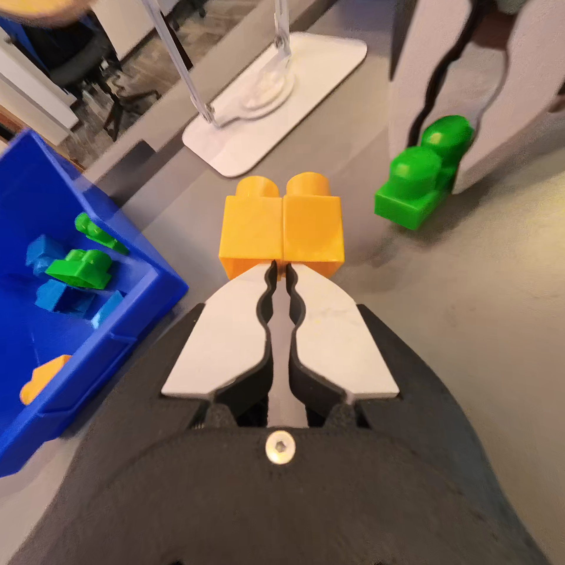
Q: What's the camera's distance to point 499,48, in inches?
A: 6 inches
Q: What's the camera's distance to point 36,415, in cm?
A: 17 centimetres
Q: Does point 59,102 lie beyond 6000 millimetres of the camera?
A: No
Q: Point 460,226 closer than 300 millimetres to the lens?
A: Yes
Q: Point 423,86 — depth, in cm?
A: 13 centimetres
